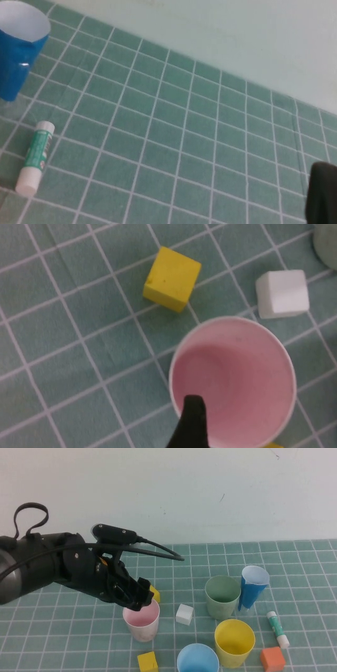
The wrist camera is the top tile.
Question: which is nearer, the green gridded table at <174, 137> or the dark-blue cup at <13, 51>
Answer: That's the dark-blue cup.

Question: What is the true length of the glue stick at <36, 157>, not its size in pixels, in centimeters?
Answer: Approximately 8.6 cm.

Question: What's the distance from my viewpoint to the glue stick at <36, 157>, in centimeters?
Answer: Roughly 39.7 cm from the viewpoint.

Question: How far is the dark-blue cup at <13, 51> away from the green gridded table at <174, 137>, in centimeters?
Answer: Estimated: 24.1 cm.

